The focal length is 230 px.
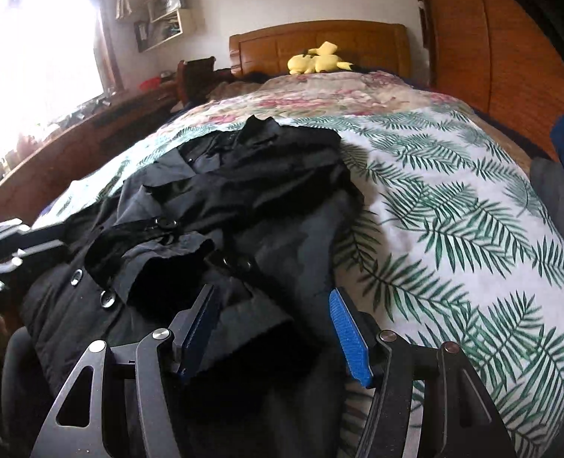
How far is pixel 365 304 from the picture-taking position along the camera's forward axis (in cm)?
17.3

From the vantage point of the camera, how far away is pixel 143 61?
145.9 cm

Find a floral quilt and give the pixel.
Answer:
(318,95)

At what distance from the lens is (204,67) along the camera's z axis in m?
1.243

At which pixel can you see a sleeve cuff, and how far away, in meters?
(250, 326), 0.131 meters

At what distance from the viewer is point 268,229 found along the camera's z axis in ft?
0.798

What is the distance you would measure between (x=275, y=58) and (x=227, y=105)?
87.1cm

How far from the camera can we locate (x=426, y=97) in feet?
1.908

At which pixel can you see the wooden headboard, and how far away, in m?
[318, 42], 1.319 m

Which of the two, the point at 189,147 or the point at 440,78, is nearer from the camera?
the point at 189,147

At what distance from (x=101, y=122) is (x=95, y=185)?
95.0cm

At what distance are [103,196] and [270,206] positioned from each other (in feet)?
1.429

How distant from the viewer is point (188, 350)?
6.8 cm

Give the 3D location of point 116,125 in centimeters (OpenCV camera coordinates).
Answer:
(-107.4, -68.5, 110.4)

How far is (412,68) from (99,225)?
2.037m

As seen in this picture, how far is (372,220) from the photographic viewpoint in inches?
9.82

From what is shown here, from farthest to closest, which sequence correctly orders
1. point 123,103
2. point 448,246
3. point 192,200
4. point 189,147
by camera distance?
point 123,103, point 189,147, point 192,200, point 448,246

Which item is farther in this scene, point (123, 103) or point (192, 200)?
point (123, 103)

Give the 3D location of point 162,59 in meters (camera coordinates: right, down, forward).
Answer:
(-1.193, -1.736, 1.620)

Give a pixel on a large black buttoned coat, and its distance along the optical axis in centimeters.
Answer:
(220, 214), 25.5 centimeters

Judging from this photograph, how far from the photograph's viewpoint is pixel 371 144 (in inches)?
16.08
